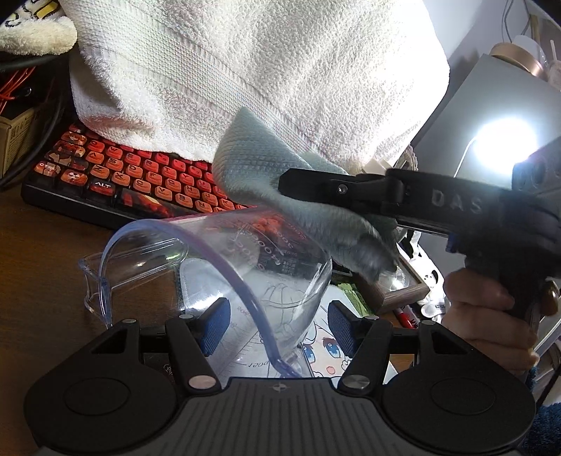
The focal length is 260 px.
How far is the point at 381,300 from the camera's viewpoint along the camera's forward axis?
1.027 ft

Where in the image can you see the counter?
(46,253)

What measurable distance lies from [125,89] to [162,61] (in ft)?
0.142

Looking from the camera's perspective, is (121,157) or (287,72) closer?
(121,157)

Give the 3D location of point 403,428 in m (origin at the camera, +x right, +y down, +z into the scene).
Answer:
(0.027, 0.040, 0.042)

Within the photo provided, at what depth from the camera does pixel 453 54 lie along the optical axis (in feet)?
1.350

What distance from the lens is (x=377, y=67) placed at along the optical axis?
11.45 inches

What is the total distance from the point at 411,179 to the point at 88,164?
206 mm

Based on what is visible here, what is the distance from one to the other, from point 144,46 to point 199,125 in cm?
11.6

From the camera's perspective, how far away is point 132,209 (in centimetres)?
15.4

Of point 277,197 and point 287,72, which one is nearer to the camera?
point 277,197

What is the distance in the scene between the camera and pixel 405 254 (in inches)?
17.27

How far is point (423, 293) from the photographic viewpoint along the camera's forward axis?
356 millimetres

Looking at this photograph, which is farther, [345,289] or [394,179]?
[345,289]

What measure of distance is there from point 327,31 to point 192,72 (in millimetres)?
159

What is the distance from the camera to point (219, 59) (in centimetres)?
19.6

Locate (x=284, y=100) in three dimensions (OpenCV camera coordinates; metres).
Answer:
(0.004, -0.171, 0.279)

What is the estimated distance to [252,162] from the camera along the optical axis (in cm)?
15.3
